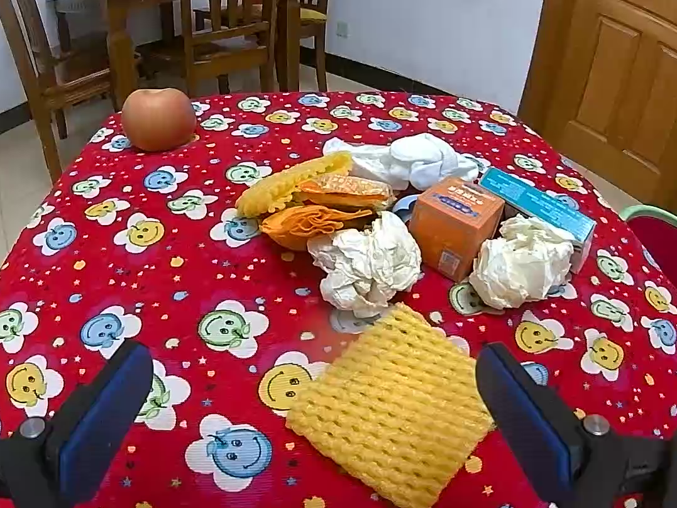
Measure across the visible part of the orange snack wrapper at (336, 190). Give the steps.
Actual size ≈ 5.4 cm
Opposite edges: (297, 186), (393, 196)
Size in pixels = √((393 - 297)² + (196 - 186)²) = 97 px
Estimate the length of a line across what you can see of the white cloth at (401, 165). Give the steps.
Actual size ≈ 3.9 cm
Opposite edges: (400, 138), (402, 189)
Size in pixels = √((402 - 400)² + (189 - 138)²) = 51 px
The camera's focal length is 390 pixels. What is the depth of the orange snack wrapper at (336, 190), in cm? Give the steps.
Distance = focal length · actual size / size in pixels = 390 · 5.4 / 97 = 21.7 cm
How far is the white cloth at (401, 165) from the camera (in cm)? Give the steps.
Distance = focal length · actual size / size in pixels = 390 · 3.9 / 51 = 29.8 cm
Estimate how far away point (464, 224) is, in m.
0.210
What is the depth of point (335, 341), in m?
0.199
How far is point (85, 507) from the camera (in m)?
0.115
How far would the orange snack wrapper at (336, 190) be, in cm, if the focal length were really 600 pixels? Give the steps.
Distance = focal length · actual size / size in pixels = 600 · 5.4 / 97 = 33.4 cm
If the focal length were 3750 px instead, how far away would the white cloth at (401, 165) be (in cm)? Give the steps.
Distance = focal length · actual size / size in pixels = 3750 · 3.9 / 51 = 286.8 cm
